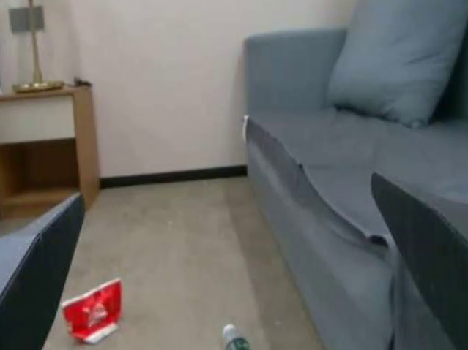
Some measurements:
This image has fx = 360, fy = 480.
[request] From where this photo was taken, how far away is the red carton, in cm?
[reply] 89.5 centimeters
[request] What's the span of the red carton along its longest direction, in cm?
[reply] 14.0 centimeters
